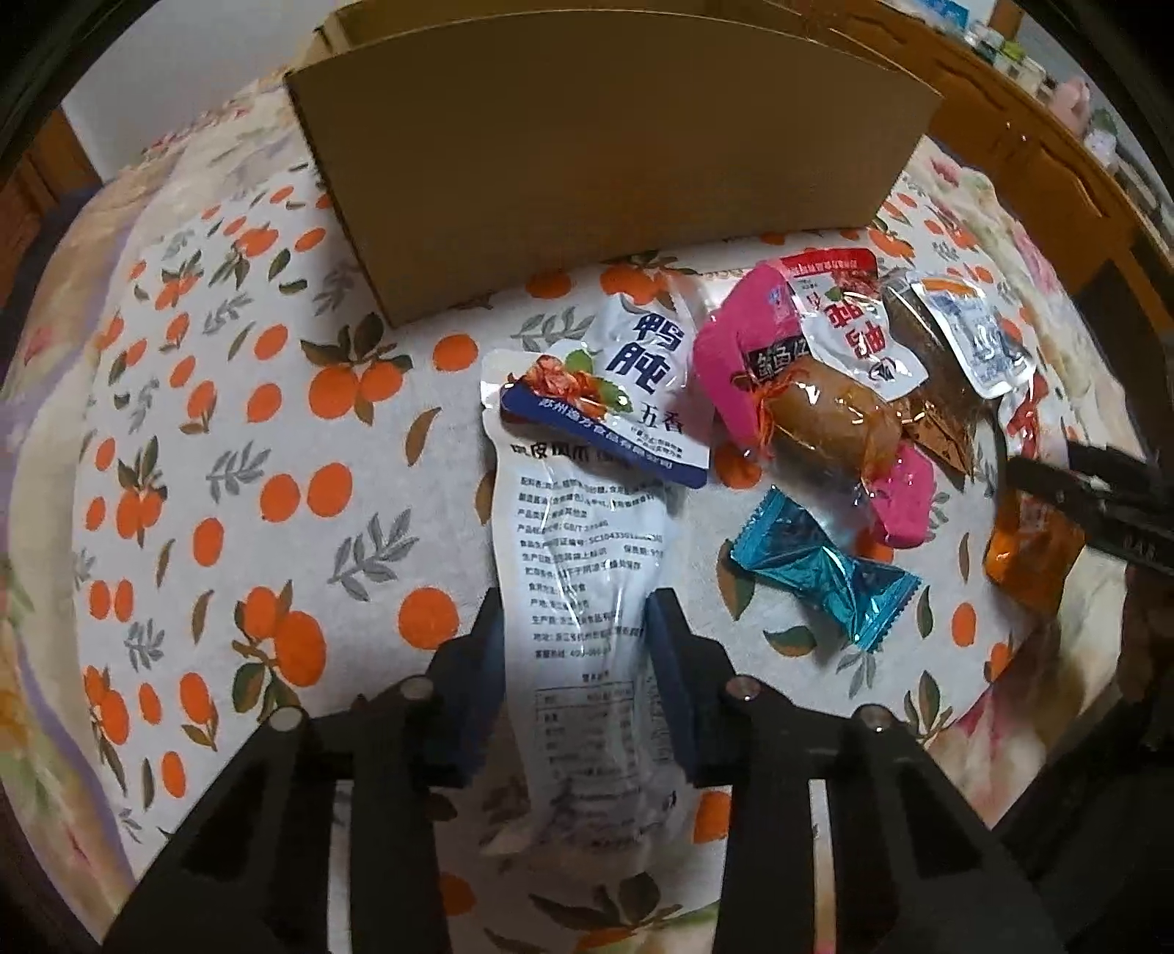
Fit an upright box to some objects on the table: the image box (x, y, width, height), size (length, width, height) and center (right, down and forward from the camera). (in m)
1. pink snack packet: [693, 263, 115, 185]; [0.071, 0.034, 0.047]; [0.059, -0.043, 0.153] m
2. teal foil candy wrapper: [731, 487, 191, 163]; [0.065, 0.034, 0.024]; [0.082, 0.032, 0.138] m

